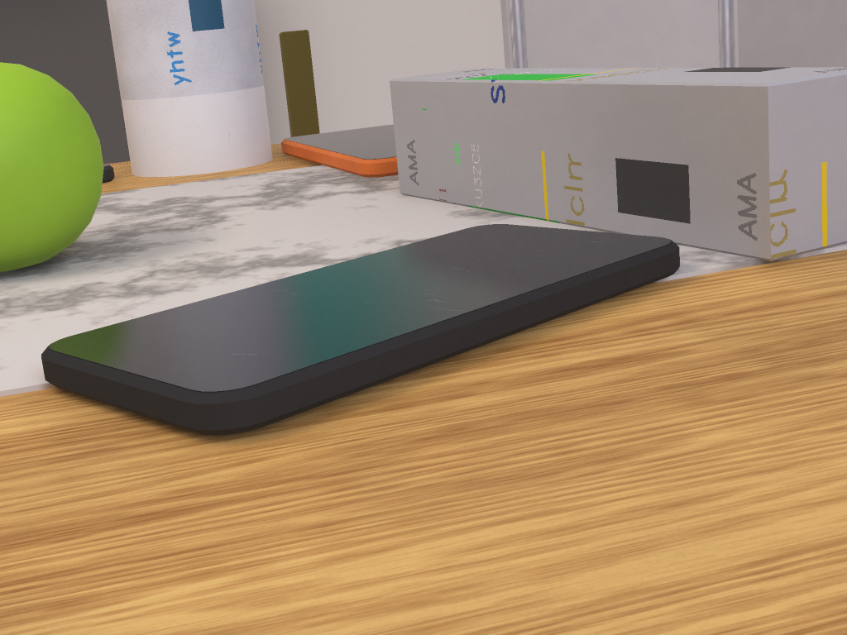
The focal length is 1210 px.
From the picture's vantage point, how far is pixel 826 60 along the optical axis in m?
4.314

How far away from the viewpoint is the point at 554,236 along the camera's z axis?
1.084ft

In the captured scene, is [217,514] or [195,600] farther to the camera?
[217,514]

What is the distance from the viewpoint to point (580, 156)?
37.5 centimetres

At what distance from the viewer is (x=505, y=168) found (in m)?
0.413

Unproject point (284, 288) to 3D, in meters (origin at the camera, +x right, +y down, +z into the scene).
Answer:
(-0.034, -0.007, 0.296)

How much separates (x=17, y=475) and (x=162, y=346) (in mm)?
49

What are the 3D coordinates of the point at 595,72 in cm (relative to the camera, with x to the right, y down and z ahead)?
(5.7, -8.2, 40.2)

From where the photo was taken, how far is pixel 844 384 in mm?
220

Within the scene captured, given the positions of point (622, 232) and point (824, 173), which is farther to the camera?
point (622, 232)

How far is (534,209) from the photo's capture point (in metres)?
0.403

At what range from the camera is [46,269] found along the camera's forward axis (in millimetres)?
395

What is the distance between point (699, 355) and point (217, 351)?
9.7 cm

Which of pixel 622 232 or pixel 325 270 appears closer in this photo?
pixel 325 270

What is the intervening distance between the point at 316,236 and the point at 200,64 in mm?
239

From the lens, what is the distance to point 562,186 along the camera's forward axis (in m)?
0.387

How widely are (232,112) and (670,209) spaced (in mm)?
336
